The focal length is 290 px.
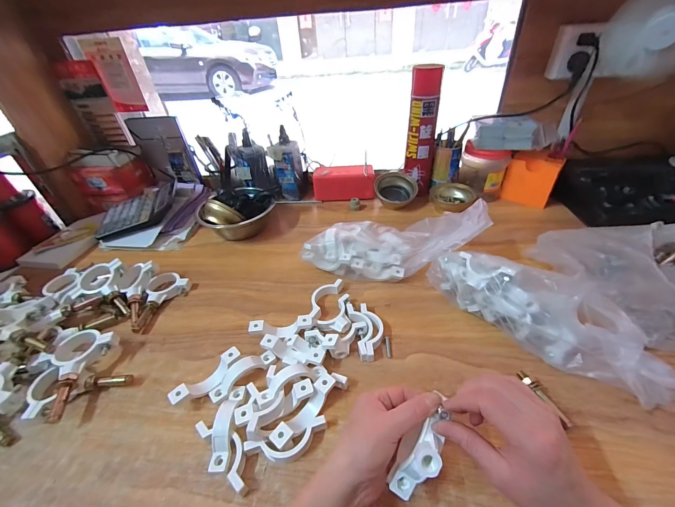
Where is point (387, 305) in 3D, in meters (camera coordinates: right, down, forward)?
(0.080, 0.083, 0.466)

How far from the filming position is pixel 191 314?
1.547ft

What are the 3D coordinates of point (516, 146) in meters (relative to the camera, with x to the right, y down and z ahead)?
(0.369, -0.220, 0.602)

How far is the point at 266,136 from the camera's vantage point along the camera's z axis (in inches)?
27.39

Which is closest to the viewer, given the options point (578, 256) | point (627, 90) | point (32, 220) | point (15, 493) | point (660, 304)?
point (15, 493)

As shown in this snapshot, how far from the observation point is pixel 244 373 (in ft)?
1.241

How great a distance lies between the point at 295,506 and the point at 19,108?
0.883m

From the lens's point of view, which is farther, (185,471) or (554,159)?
(554,159)

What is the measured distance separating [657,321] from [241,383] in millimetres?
543

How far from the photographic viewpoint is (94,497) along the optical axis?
299mm

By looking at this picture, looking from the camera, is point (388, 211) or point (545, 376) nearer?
point (545, 376)

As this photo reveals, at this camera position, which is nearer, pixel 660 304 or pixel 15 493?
pixel 15 493

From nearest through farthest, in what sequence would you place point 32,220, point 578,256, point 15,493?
point 15,493 < point 578,256 < point 32,220

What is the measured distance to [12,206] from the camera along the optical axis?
64.4 cm

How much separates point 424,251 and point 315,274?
0.197m

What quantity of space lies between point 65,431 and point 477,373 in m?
0.507

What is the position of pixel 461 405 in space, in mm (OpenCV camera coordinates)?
(99, 121, 233)

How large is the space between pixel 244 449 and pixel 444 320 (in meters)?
0.308

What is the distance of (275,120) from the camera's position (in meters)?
0.665

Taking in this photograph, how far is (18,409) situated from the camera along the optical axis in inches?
14.45

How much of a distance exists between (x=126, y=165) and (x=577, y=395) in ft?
3.122

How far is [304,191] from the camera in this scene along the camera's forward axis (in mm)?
760

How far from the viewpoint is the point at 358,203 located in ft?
2.274
